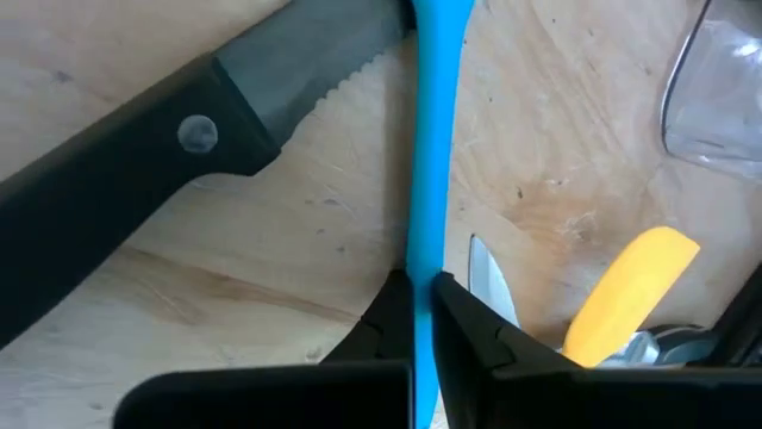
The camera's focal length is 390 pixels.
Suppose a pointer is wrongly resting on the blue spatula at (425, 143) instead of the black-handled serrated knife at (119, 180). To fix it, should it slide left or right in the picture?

left

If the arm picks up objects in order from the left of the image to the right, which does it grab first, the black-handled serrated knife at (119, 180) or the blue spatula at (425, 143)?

the black-handled serrated knife

